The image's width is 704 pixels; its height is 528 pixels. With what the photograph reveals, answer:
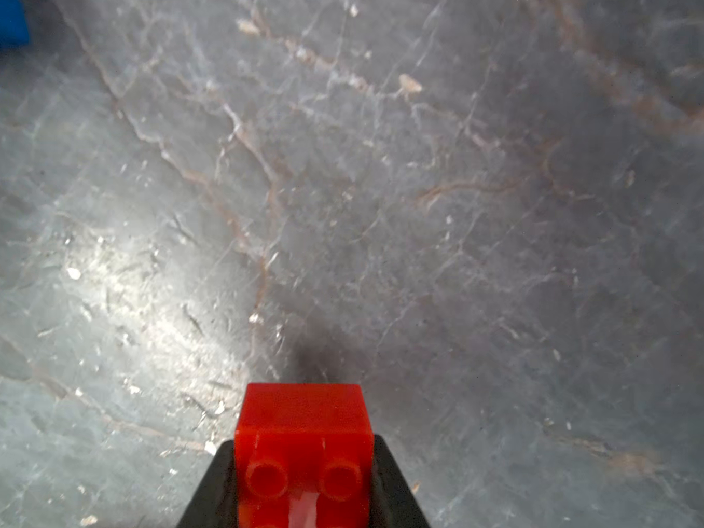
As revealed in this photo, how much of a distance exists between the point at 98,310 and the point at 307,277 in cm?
6.8

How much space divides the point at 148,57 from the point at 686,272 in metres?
0.18

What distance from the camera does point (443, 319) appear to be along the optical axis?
12.2 cm

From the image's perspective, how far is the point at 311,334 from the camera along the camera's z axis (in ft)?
0.38

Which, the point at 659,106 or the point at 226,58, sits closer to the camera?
the point at 226,58

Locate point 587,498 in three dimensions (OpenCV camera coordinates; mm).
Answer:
(88, 84, 148)

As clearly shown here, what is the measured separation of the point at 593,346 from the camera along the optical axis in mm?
134

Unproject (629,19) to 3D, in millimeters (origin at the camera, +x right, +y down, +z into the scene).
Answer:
(76, -63, 112)

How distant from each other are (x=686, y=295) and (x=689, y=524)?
0.09 meters

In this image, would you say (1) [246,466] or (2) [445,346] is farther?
(2) [445,346]

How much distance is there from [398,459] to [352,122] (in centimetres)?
10.9

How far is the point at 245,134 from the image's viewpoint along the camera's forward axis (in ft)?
0.32

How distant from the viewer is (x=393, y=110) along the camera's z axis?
0.344 feet

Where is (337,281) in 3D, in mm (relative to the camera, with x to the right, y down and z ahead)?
(-5, 5, 112)

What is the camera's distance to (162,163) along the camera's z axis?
9.5 cm

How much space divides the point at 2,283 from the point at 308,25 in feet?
0.38

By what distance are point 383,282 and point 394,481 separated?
0.179 ft

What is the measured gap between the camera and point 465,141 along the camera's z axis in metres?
0.11

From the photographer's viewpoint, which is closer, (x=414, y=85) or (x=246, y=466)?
(x=246, y=466)

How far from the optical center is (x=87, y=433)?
10.7 cm

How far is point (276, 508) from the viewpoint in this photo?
79mm
